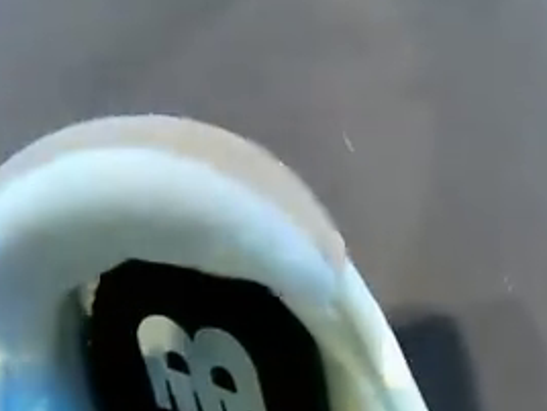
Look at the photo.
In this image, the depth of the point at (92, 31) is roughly 18cm.
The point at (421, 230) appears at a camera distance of 17cm.
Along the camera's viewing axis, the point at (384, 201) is 17cm out.
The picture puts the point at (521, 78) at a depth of 19cm.
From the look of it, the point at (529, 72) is 19cm from the camera.
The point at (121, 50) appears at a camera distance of 18cm.
